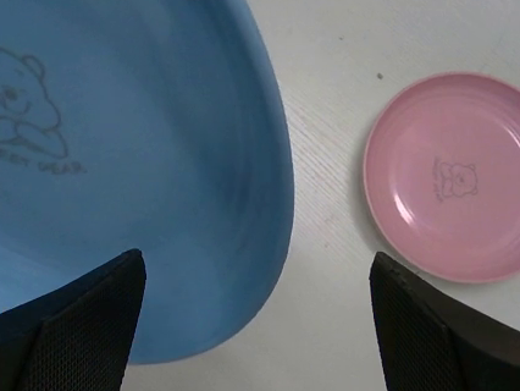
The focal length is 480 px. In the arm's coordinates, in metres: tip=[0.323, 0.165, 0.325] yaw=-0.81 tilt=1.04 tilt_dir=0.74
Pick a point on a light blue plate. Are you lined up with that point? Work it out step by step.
Light blue plate: at (62, 51)
Going straight down, the gripper lands at: (258, 274)
Gap right in the image ~ -0.062 m
Gap up in the image ~ 0.065 m
Image right, in the arm's axes = (cos(yaw), sin(yaw)) = (cos(-0.81), sin(-0.81)) = (0.689, -0.724)
Image up, in the arm's axes = (-sin(yaw), cos(yaw)) = (0.724, 0.689)
Move = gap right * image right + gap up * image up = -0.062 * (0.689, -0.724) + 0.065 * (0.724, 0.689) = (0.004, 0.090) m
Goal = tip + move = (0.323, 0.165) + (0.004, 0.090) = (0.327, 0.255) m
Length of the move = sqrt(0.004**2 + 0.090**2) = 0.090 m
Lined up (within 0.02 m)? 0.090 >= 0.02, so no
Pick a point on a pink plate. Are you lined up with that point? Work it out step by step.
Pink plate: at (466, 174)
Going straight down, the gripper lands at: (258, 274)
Gap right in the image ~ 0.206 m
Gap up in the image ~ 0.101 m
Image right, in the arm's axes = (cos(yaw), sin(yaw)) = (cos(-0.81), sin(-0.81)) = (0.689, -0.724)
Image up, in the arm's axes = (-sin(yaw), cos(yaw)) = (0.724, 0.689)
Move = gap right * image right + gap up * image up = 0.206 * (0.689, -0.724) + 0.101 * (0.724, 0.689) = (0.215, -0.080) m
Goal = tip + move = (0.323, 0.165) + (0.215, -0.080) = (0.538, 0.085) m
Length of the move = sqrt(0.215**2 + (-0.080)**2) = 0.229 m
Lined up (within 0.02 m)? 0.229 >= 0.02, so no
